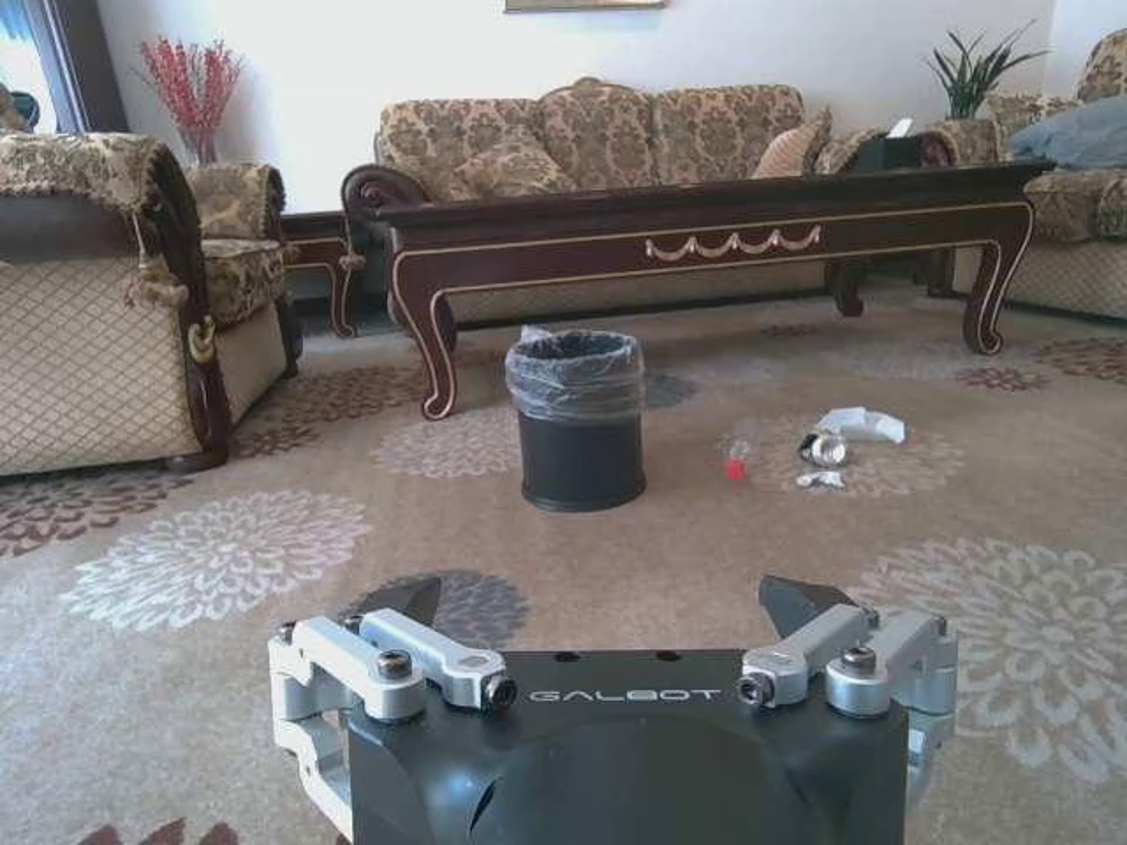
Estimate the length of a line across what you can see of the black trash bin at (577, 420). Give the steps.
Actual size ≈ 20.1 cm
Opposite edges: (521, 421), (640, 419)
Apparent size = √((640 − 521)² + (421 − 419)²) = 119 px
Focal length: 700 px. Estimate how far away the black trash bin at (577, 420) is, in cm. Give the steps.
Depth = focal length × actual size ÷ apparent size = 700 × 20.1 ÷ 119 = 118.2 cm
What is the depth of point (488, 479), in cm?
134.1
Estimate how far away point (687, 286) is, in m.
2.907
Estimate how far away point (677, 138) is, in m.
3.308
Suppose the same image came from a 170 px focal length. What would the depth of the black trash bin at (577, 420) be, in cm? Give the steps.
Depth = focal length × actual size ÷ apparent size = 170 × 20.1 ÷ 119 = 28.7 cm
